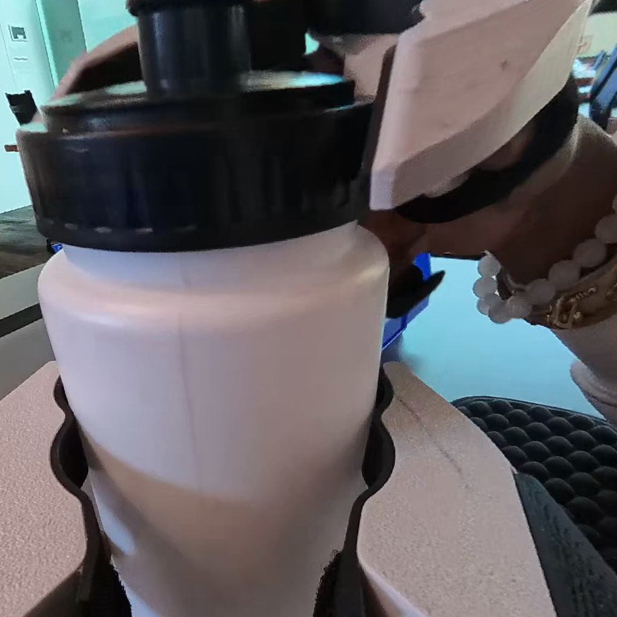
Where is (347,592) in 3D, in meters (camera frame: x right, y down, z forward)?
(0.006, 0.043, 0.068)

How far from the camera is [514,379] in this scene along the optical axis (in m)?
0.43

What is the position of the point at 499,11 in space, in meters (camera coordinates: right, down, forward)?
(0.026, -0.041, 0.087)

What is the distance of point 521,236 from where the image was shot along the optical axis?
0.21 metres

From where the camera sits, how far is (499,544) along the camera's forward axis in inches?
2.94

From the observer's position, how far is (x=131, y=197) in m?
0.07

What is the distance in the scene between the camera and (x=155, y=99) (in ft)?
0.23

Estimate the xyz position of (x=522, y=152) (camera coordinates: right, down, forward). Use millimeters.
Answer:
(53, -37, 150)

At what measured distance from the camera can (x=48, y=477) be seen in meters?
0.08

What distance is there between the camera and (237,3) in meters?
0.08

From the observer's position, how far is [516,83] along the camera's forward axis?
0.08 meters

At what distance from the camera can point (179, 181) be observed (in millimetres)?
68
